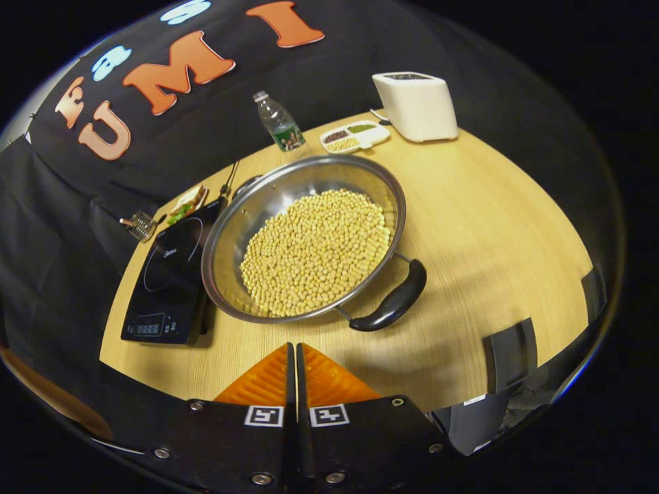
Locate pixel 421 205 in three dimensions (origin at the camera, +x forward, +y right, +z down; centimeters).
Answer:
(30.4, 13.9, -6.9)

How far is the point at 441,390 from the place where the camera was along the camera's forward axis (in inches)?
5.88

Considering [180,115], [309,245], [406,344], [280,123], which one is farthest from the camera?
[180,115]

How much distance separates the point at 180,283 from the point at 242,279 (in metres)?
0.130

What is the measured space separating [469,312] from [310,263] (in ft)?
0.685

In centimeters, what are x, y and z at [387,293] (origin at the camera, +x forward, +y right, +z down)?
(23.9, 6.7, 5.9)

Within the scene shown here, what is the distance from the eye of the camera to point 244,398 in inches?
2.77

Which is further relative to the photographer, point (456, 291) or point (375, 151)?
point (375, 151)

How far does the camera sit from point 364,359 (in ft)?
0.657

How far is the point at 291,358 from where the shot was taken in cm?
11.4

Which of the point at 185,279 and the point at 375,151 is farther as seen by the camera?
the point at 375,151

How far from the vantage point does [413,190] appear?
328 mm

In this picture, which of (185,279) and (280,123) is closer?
(185,279)

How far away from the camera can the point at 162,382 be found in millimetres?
239

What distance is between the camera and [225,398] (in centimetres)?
6.7

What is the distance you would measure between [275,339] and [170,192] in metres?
0.908

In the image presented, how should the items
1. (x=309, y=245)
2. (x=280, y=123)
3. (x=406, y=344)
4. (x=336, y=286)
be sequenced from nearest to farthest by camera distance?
(x=406, y=344) < (x=336, y=286) < (x=309, y=245) < (x=280, y=123)

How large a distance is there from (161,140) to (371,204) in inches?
32.86

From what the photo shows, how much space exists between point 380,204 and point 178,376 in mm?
448

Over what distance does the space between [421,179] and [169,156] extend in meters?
0.873

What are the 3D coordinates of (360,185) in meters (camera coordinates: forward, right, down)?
(0.312, 0.047, -0.102)

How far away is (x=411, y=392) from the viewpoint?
6.25 inches

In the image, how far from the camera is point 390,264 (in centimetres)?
26.2
